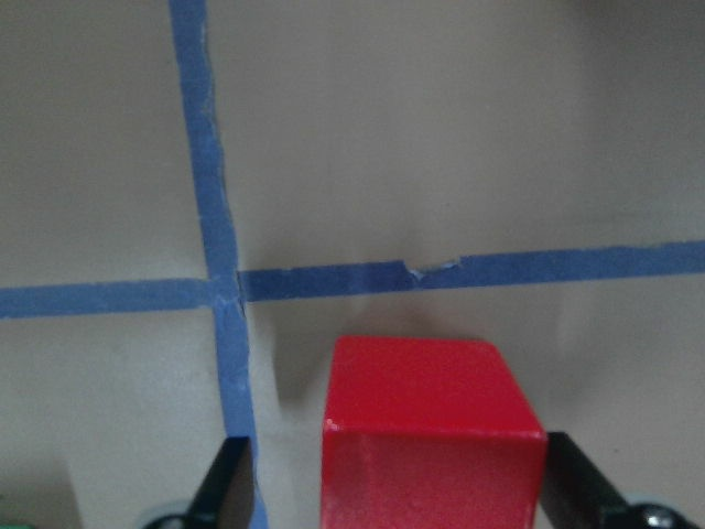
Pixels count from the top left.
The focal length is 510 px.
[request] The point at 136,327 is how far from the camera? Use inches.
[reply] 6.2
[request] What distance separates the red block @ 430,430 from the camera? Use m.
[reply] 0.110
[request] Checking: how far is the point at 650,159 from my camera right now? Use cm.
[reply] 14.3
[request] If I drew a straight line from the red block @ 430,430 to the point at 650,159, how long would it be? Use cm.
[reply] 9.9
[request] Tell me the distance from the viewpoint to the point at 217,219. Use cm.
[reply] 14.9
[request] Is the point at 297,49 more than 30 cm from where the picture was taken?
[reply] no
